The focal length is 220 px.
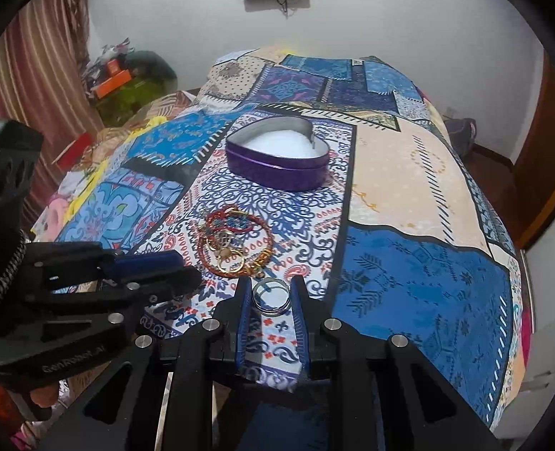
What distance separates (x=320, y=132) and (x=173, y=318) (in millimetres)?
264

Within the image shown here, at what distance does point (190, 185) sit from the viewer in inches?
9.15

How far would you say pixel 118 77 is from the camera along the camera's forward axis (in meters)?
0.953

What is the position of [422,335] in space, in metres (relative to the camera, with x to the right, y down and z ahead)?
(0.079, 0.058, 0.089)

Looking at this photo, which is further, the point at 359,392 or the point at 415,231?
the point at 415,231

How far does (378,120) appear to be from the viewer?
0.999 ft

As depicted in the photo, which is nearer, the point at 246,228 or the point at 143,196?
the point at 246,228

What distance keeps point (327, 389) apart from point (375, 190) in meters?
0.180

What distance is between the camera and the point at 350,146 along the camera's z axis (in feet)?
0.820

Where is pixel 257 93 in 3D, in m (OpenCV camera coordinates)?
(-0.052, -0.366, 0.532)

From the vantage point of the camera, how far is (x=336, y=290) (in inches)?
4.71

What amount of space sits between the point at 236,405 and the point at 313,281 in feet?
0.272

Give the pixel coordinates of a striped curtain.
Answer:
[35, 74]

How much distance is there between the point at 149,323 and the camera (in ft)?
0.366

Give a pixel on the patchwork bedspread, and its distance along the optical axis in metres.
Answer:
(417, 264), 0.132 metres

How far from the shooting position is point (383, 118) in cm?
30.8

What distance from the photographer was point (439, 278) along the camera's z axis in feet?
0.392

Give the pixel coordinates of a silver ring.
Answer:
(271, 295)

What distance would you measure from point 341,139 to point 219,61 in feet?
2.114

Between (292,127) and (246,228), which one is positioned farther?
(292,127)
